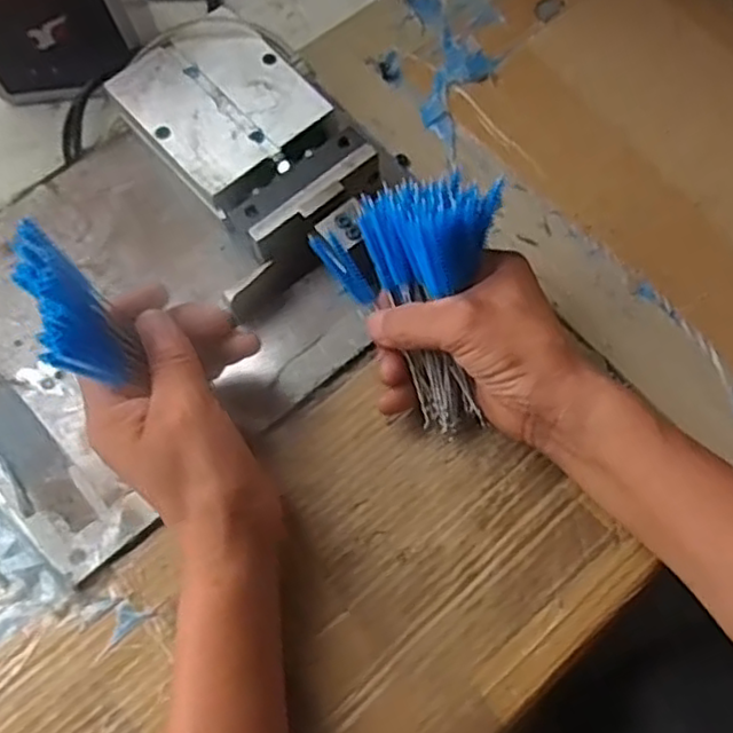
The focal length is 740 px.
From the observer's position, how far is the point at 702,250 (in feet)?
1.566

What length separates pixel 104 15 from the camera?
1.636 ft

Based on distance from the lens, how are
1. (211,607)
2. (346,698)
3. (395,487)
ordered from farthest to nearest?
(395,487), (346,698), (211,607)

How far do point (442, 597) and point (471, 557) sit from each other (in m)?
0.028

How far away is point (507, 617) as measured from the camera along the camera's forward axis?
1.314 feet

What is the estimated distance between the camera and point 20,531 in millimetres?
440

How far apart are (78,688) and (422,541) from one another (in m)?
0.201

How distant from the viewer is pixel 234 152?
1.553ft

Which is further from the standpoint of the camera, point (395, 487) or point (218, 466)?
point (395, 487)

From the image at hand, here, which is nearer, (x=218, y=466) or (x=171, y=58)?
(x=218, y=466)

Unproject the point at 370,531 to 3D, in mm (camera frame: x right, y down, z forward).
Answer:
(4, 97, 424)

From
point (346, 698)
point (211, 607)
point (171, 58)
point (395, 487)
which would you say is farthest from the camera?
point (171, 58)

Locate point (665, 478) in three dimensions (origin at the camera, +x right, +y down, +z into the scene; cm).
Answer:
(15.1, 5.7, 35.7)

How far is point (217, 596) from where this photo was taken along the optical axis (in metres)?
0.347

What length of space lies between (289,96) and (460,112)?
121 millimetres

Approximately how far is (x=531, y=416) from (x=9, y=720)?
1.049 feet

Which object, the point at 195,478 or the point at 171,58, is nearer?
the point at 195,478

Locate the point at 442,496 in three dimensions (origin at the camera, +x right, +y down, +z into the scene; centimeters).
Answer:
(4.6, 7.8, 43.0)

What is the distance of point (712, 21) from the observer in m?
0.555

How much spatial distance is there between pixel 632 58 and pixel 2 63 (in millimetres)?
431

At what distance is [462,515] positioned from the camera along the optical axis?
424mm

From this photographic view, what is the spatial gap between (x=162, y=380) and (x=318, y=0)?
35.4 centimetres

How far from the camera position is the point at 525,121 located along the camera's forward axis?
0.523 m
